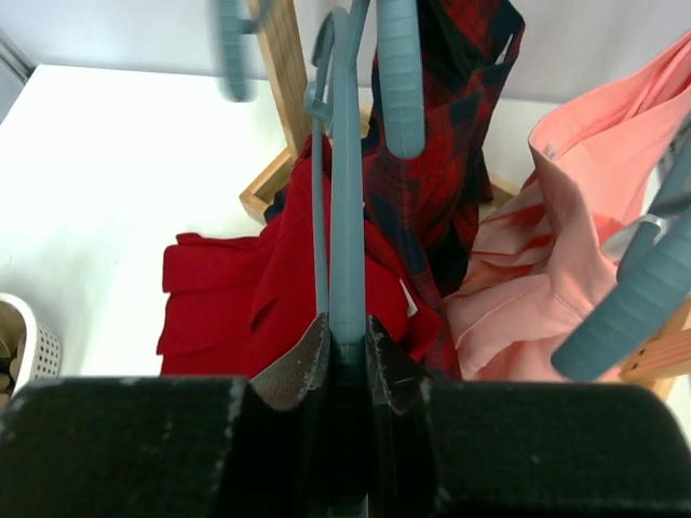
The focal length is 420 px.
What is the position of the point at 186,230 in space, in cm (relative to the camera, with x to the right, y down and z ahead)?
(-24.8, -6.6, 63.4)

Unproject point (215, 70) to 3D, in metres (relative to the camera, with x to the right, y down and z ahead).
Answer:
(-0.242, -0.366, 0.744)

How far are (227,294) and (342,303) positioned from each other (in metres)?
0.458

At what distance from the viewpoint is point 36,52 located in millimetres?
770

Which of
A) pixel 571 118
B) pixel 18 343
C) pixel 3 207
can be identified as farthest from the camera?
pixel 3 207

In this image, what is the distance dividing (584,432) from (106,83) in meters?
0.930

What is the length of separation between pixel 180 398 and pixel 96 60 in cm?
95.0

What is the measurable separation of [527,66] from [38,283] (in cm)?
80.7

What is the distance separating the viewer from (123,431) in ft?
0.116

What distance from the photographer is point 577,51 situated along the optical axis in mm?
607

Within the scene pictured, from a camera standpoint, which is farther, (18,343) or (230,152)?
(230,152)

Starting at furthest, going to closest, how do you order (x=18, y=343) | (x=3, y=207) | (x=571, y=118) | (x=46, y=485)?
(x=3, y=207) > (x=18, y=343) > (x=571, y=118) > (x=46, y=485)

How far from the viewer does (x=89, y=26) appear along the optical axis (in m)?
0.694

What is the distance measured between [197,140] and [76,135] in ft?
0.710

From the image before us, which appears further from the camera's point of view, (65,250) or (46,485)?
(65,250)

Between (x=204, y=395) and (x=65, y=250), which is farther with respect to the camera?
(x=65, y=250)

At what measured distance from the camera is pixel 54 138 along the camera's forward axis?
71.2 centimetres

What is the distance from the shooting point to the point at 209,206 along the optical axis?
0.648 m

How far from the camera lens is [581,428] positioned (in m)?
0.036

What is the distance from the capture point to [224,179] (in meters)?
0.666

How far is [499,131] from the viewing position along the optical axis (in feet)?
2.221

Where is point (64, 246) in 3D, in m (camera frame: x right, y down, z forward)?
(-0.434, -0.043, 0.632)

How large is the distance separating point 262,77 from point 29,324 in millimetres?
527
